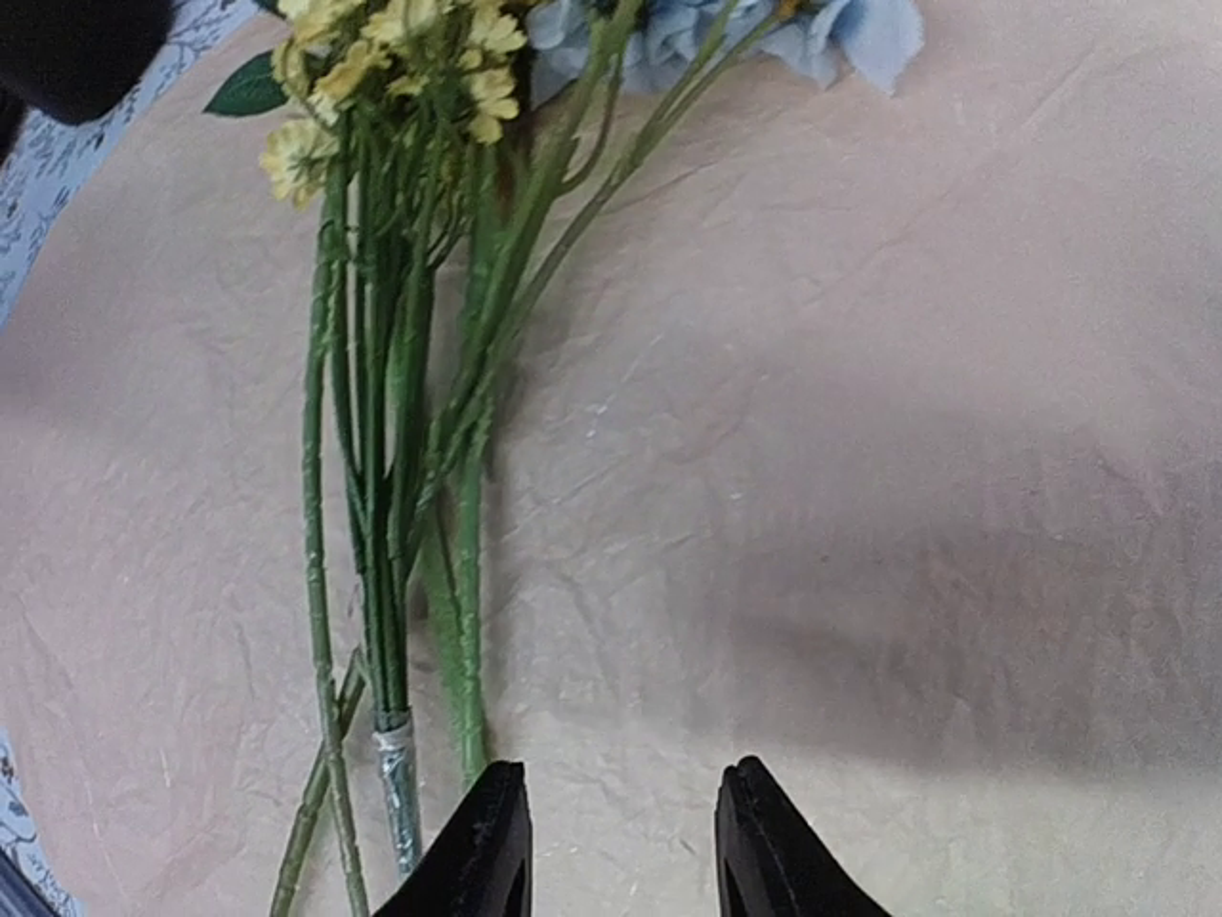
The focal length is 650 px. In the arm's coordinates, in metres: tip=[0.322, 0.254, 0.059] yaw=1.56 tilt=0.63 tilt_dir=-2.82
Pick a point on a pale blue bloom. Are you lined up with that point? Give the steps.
Pale blue bloom: at (875, 33)
Where the gripper would land, going straight down: (671, 715)
Offset right in the image: about 0.061 m
Offset up in the image: about 0.157 m
Image right, in the arm's axes = (cos(yaw), sin(yaw)) = (cos(1.56), sin(1.56)) = (0.011, 1.000)
Image up, in the arm's axes = (-sin(yaw), cos(yaw)) = (-1.000, 0.011)
Move = offset right * image right + offset up * image up = 0.061 * (0.011, 1.000) + 0.157 * (-1.000, 0.011) = (-0.156, 0.063) m
Goal = tip + move = (0.322, 0.254) + (-0.156, 0.063) = (0.166, 0.317) m
Length of the move = sqrt((-0.156)^2 + 0.063^2) = 0.168 m
Lined up (within 0.02 m)? 0.168 >= 0.02, so no
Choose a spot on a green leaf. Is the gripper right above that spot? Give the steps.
Green leaf: at (252, 90)
Where the gripper would land, going straight down: (671, 715)
Offset right in the image: about -0.111 m
Offset up in the image: about 0.171 m
Image right, in the arm's axes = (cos(yaw), sin(yaw)) = (cos(1.56), sin(1.56)) = (0.011, 1.000)
Image up, in the arm's axes = (-sin(yaw), cos(yaw)) = (-1.000, 0.011)
Move = offset right * image right + offset up * image up = -0.111 * (0.011, 1.000) + 0.171 * (-1.000, 0.011) = (-0.172, -0.109) m
Goal = tip + move = (0.322, 0.254) + (-0.172, -0.109) = (0.150, 0.145) m
Length of the move = sqrt((-0.172)^2 + (-0.109)^2) = 0.204 m
Lined up (within 0.02 m)? 0.204 >= 0.02, so no
